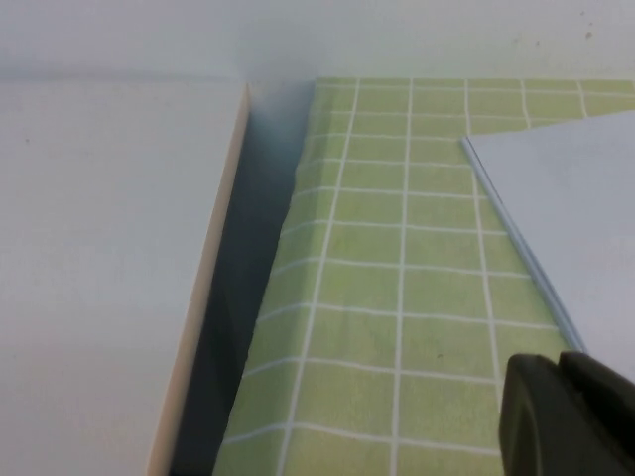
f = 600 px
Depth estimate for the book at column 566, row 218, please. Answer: approximately 448 mm
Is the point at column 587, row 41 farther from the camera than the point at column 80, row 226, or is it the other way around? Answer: the point at column 587, row 41
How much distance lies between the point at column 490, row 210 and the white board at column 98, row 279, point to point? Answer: approximately 292 mm
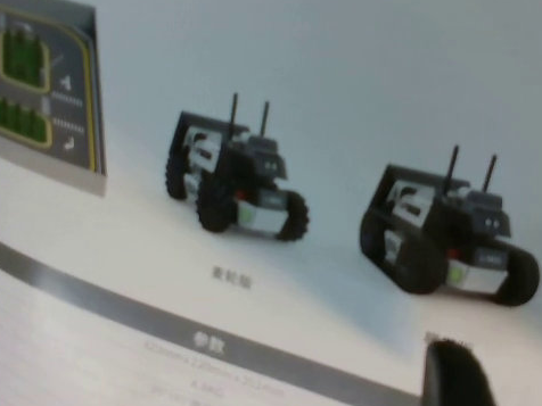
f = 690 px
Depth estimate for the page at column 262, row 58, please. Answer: approximately 130 mm
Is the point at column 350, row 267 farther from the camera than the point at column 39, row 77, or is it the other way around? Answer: the point at column 39, row 77
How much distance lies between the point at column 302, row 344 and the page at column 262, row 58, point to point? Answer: approximately 58 mm
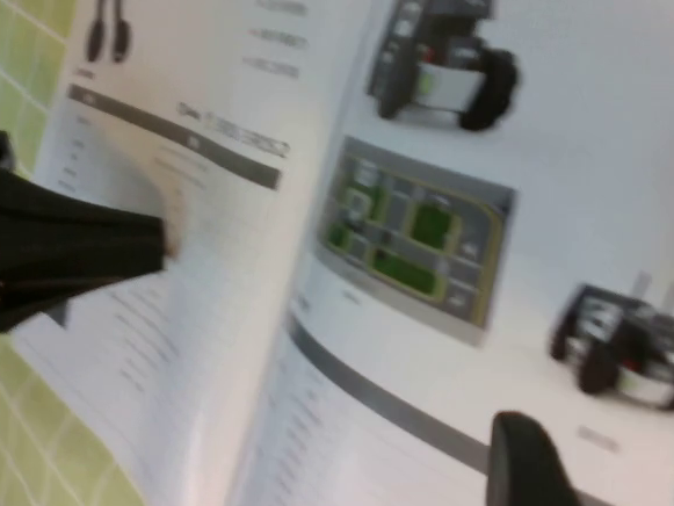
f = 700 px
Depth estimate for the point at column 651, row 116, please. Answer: approximately 147 mm
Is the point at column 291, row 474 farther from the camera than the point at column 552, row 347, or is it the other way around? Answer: the point at column 291, row 474
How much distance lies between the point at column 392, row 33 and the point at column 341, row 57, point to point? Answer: approximately 22 mm
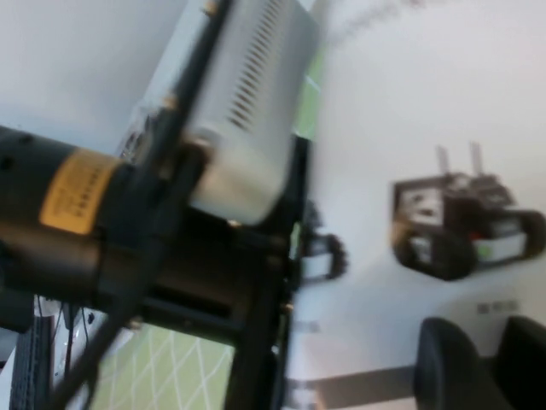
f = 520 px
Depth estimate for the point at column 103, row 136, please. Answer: approximately 962 mm
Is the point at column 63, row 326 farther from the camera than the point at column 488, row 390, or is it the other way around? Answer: the point at column 63, row 326
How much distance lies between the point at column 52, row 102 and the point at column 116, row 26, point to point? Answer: approximately 176 mm
